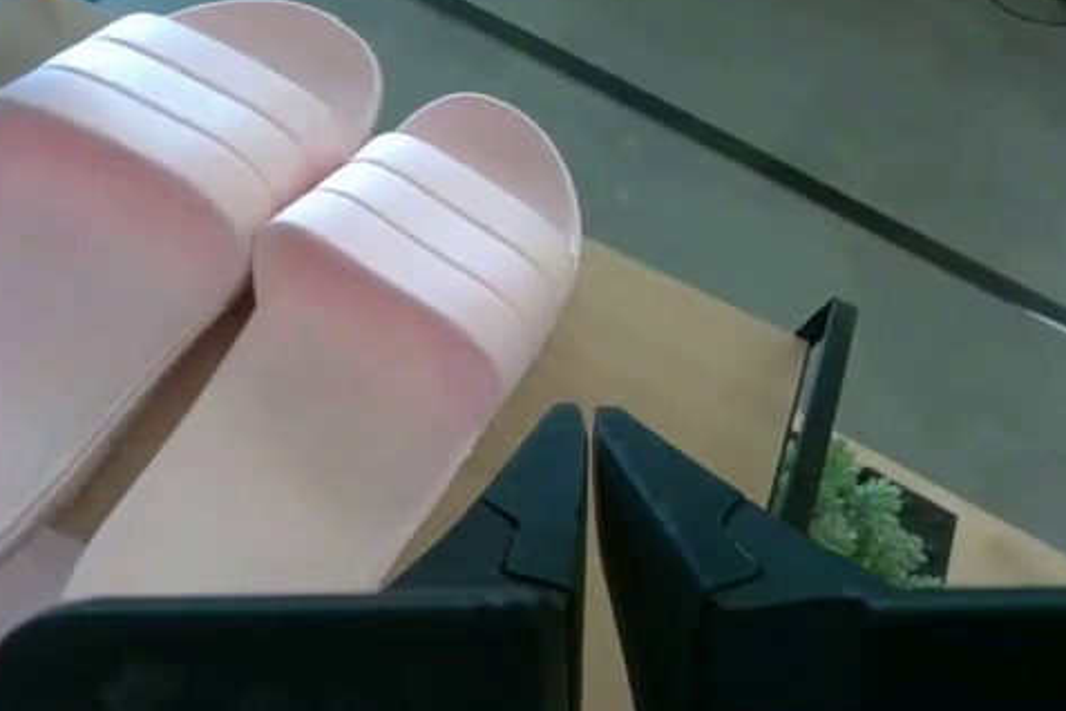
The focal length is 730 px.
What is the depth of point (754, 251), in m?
1.70
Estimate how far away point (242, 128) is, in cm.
26.5
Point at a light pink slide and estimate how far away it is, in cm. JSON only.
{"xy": [416, 262], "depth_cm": 24.2}
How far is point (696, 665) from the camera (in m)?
0.07
